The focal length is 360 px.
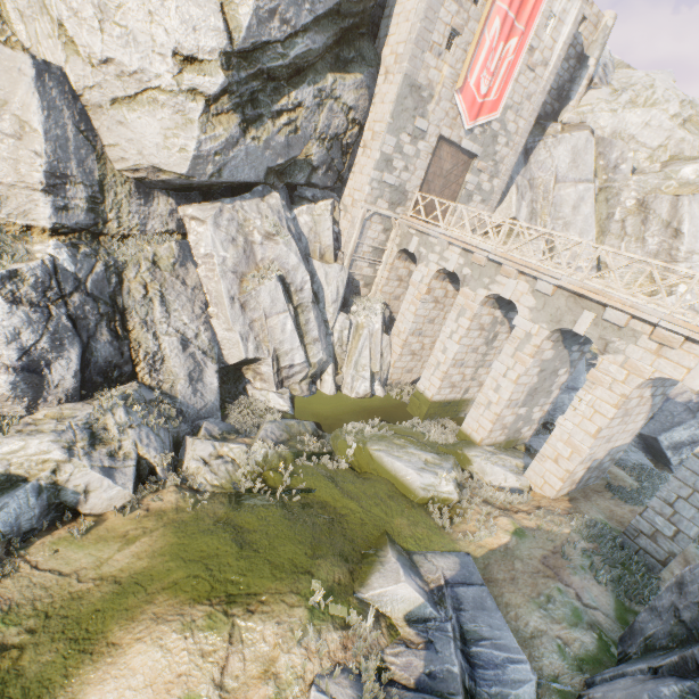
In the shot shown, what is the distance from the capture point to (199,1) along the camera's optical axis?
1088cm

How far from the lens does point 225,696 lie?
5.93m

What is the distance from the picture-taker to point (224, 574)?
759 centimetres

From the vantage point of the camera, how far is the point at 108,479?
29.3ft

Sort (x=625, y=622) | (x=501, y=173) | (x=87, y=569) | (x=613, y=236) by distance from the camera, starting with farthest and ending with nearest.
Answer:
1. (x=613, y=236)
2. (x=501, y=173)
3. (x=625, y=622)
4. (x=87, y=569)

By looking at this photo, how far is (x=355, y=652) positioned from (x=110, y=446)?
7595 mm

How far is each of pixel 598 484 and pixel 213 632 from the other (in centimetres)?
1455

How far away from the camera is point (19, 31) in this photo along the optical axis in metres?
11.2

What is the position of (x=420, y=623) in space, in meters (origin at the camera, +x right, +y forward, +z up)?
(1.48, 7.60, -5.72)

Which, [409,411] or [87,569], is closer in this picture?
[87,569]

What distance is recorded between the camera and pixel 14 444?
8269 mm

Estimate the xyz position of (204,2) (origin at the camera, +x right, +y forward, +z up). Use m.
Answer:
(-4.35, 10.90, 10.37)

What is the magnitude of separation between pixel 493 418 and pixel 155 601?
12.0 metres

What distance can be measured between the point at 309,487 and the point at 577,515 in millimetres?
8008

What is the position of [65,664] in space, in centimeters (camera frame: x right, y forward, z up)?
(-486, 616, -539)

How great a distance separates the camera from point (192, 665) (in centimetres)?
623

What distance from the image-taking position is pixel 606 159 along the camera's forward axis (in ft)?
80.6

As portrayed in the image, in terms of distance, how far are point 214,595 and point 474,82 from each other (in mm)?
21486

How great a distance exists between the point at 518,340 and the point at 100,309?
555 inches

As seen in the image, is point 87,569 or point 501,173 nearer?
point 87,569

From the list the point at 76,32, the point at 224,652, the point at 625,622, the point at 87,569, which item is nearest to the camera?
the point at 224,652

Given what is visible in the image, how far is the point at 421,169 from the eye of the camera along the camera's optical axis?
18.1 meters
